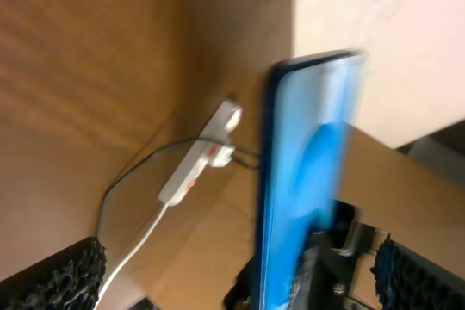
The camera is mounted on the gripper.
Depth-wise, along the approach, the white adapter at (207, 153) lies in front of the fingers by thirty-four centimetres.
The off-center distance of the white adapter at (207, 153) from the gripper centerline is six centimetres left.
